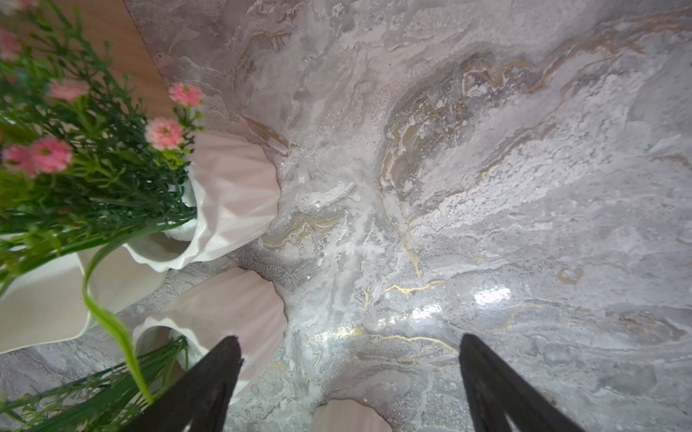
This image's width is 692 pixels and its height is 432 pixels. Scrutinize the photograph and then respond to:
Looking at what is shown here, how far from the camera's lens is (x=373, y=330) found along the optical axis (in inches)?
8.30

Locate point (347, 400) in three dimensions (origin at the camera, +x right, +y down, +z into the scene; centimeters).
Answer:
(0.1, 16.6, 22.9)

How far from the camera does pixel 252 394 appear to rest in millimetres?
264

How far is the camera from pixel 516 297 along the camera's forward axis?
0.17 meters

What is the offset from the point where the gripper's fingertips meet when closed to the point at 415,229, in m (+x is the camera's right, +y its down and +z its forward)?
(0.052, -0.038, 0.091)

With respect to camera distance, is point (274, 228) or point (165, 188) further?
point (274, 228)

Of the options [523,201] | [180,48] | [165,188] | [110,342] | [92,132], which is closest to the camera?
[92,132]

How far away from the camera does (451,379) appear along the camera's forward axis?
19.9 cm

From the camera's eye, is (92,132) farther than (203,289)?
No

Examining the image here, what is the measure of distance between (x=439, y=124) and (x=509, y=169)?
54 millimetres

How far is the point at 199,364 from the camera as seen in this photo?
0.250 feet

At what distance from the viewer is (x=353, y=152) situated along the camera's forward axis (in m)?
0.19

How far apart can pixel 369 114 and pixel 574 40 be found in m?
0.13

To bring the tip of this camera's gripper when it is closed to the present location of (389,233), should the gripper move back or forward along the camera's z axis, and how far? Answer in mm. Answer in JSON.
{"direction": "forward", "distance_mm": 97}

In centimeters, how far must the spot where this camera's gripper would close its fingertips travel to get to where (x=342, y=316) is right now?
12.8

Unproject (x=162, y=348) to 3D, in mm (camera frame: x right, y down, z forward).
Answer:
(-141, 98, 185)

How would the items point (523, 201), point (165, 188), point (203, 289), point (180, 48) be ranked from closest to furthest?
point (165, 188), point (523, 201), point (203, 289), point (180, 48)

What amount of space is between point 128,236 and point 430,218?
18.2cm

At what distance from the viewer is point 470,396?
8.7cm

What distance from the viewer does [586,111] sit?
0.15 meters

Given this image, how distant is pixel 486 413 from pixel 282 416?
25.4cm

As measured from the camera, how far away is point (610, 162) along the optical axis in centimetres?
14.7

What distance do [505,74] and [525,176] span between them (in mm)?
63

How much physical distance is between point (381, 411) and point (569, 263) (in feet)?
0.63

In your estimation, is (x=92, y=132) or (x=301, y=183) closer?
(x=92, y=132)

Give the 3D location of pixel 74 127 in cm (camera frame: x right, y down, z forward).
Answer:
(-9.6, -2.8, 8.6)

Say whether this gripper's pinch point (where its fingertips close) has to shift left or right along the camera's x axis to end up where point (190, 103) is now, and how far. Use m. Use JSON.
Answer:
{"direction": "left", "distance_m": 0.058}
